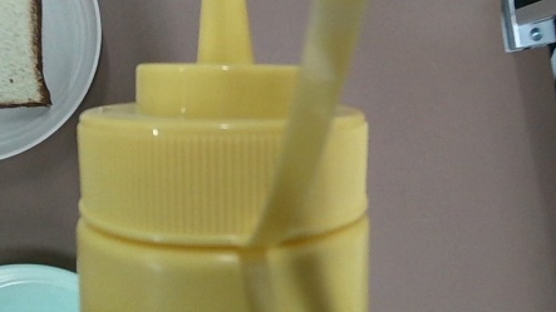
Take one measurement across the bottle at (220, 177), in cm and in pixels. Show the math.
Physical size ≈ 4.9 cm
Opposite edges: (80, 177), (365, 177)
Size in pixels = 365 - 80 = 285 px
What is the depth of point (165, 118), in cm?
7.7
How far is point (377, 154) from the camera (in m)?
0.430
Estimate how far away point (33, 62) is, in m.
0.366
